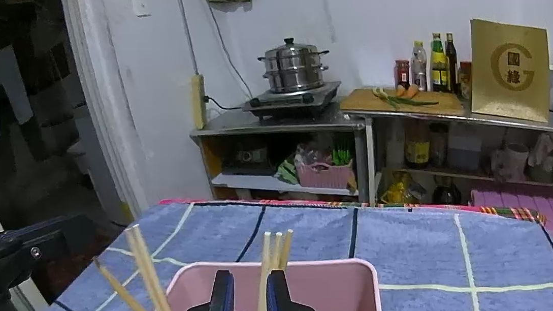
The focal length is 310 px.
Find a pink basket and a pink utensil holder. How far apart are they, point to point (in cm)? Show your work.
Pink basket: at (326, 176), depth ≈ 116.2 cm
Pink utensil holder: at (340, 288), depth ≈ 22.0 cm
Offset in the image plane ≈ 28.3 cm
Depth offset = 116.2 − 22.0 = 94.2 cm
Total distance = √(offset in the image plane² + depth offset²) = √(28.3² + 94.2²) = 98.4 cm
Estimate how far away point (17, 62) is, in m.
1.852
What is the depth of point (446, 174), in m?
1.159
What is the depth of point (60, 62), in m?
2.294
